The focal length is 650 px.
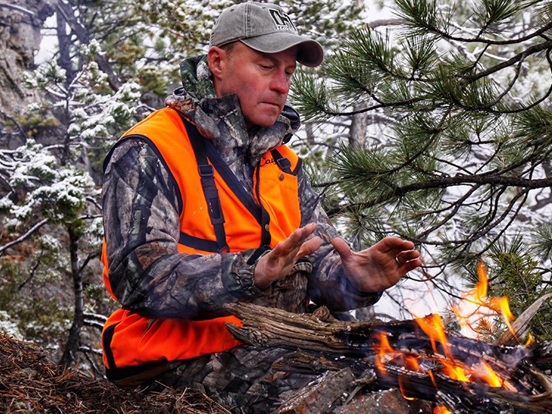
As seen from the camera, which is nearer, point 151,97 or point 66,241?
point 66,241

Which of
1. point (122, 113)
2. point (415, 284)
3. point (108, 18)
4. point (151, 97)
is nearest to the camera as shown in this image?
point (122, 113)

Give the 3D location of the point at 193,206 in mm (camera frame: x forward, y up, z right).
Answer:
(3046, 2, -381)

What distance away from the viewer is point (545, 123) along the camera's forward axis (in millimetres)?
3773

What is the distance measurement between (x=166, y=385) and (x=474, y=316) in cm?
146

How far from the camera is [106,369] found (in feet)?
10.5

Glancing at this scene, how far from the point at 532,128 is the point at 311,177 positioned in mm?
1951

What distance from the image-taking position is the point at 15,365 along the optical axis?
308 cm

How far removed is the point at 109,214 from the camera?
2.97 meters

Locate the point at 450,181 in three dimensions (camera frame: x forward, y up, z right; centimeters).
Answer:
(441, 17, 119)

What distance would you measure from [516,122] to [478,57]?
0.50 m

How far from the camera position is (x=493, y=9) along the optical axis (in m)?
3.89

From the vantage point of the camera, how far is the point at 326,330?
8.79ft

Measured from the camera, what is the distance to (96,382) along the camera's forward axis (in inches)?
124

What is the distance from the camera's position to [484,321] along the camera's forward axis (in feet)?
10.3

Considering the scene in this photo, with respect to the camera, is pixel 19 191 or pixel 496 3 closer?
pixel 496 3

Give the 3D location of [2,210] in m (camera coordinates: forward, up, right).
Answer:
(8.19, -0.04, -3.34)

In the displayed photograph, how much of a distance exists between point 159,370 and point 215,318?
366 millimetres

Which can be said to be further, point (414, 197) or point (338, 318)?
point (414, 197)

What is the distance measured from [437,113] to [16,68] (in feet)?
34.2

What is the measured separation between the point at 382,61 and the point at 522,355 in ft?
7.99

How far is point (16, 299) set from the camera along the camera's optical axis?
8.59 m

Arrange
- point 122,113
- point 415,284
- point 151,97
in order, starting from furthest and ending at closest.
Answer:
point 151,97 → point 415,284 → point 122,113
